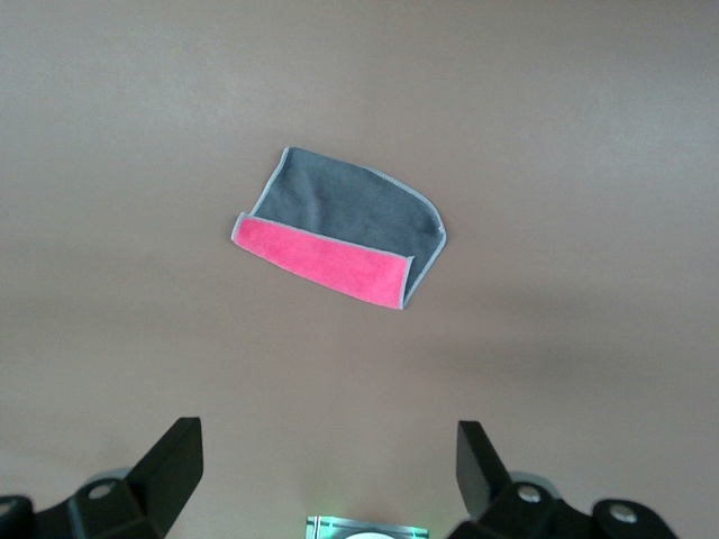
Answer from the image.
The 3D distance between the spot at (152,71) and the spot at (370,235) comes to 34.3 cm.
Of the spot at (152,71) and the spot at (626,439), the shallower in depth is the spot at (152,71).
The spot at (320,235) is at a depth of 58.3 cm.
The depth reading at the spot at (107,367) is 63.8 cm.
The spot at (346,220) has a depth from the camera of 57.8 cm.
